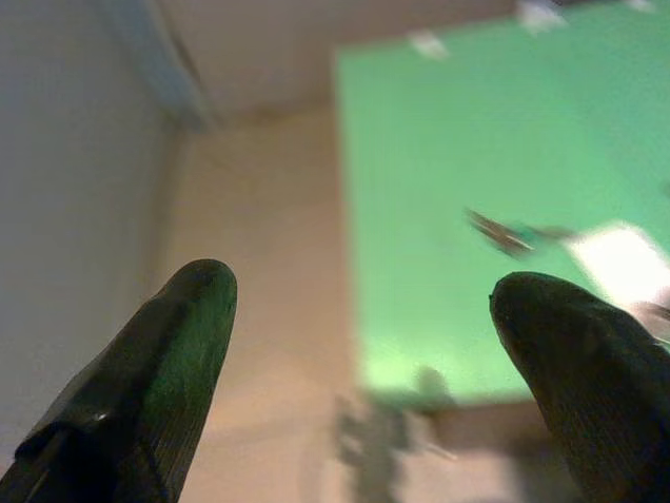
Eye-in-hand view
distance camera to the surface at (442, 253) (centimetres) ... 34.4
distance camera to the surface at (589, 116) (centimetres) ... 40.8
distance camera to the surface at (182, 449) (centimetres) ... 7.1
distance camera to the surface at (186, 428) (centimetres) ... 7.2
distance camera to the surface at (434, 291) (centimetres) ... 32.7
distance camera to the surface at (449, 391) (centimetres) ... 28.3
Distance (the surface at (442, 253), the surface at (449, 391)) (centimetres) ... 11.0
